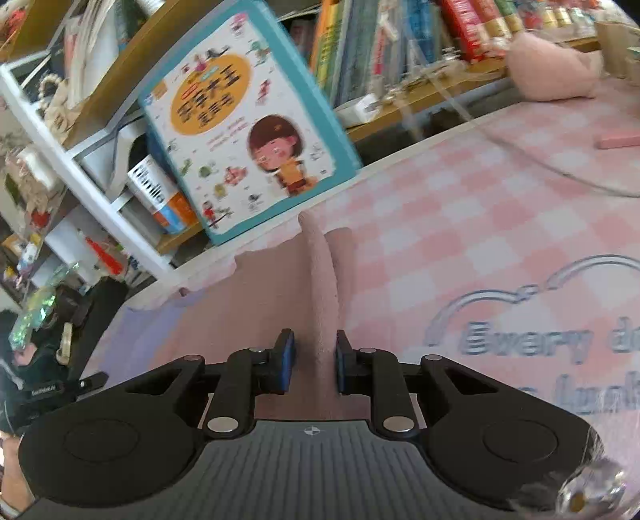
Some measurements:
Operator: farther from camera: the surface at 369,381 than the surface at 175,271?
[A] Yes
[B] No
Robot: B
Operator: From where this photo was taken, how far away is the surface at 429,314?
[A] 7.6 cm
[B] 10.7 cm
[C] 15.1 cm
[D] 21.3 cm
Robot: C
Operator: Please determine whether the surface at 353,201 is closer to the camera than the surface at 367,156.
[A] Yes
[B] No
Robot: A
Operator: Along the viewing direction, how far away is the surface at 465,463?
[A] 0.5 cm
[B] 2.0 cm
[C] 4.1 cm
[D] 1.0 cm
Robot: C
